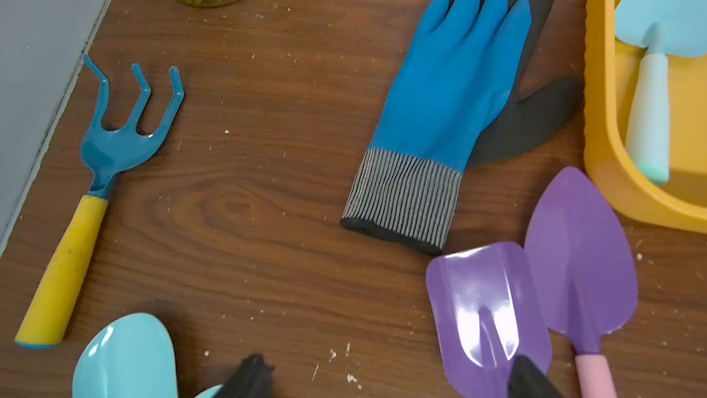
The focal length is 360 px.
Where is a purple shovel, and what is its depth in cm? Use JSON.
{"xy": [577, 246], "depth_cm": 24.6}
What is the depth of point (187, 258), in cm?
27.8
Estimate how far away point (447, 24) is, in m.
0.298
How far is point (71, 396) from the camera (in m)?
0.254
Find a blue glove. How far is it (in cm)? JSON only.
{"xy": [455, 78], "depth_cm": 28.5}
